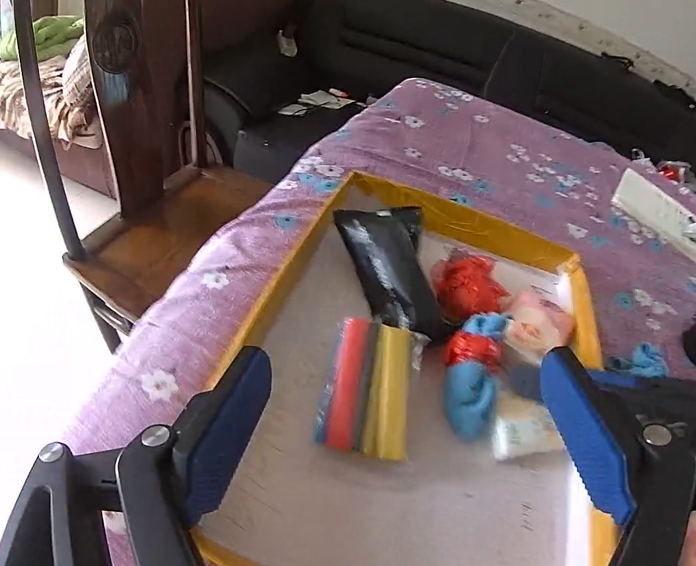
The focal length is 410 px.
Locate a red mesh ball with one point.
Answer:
(464, 286)

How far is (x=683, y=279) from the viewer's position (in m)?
0.413

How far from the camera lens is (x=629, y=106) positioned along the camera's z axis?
3.964 feet

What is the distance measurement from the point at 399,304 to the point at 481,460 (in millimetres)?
117

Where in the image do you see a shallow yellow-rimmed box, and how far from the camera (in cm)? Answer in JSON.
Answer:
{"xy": [282, 286], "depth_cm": 26.5}

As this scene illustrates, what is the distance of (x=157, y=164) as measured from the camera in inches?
28.17

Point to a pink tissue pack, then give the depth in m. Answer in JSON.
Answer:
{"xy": [541, 325], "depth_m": 0.282}

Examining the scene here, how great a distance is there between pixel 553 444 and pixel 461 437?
62 mm

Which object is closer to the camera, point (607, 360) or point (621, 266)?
point (607, 360)

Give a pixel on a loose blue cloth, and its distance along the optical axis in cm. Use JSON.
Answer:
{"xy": [646, 360], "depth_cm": 25.9}

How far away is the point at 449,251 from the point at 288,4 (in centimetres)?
162.0

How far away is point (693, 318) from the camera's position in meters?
0.360

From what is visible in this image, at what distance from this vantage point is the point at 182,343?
0.811 ft

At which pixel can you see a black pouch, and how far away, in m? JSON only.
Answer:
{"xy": [384, 269], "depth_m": 0.286}

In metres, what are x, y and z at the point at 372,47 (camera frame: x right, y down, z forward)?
(0.070, -0.905, 1.384)

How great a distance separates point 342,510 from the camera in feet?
0.645

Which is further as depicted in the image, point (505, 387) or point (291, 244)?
point (291, 244)

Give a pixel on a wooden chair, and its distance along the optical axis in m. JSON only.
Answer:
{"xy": [133, 111], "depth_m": 0.612}

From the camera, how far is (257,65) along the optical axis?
1.257m

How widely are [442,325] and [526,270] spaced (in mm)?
147

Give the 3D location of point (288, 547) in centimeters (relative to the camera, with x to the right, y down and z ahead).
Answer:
(-3.6, 13.7, 17.7)

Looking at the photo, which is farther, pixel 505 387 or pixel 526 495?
pixel 505 387

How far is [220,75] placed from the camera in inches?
45.45
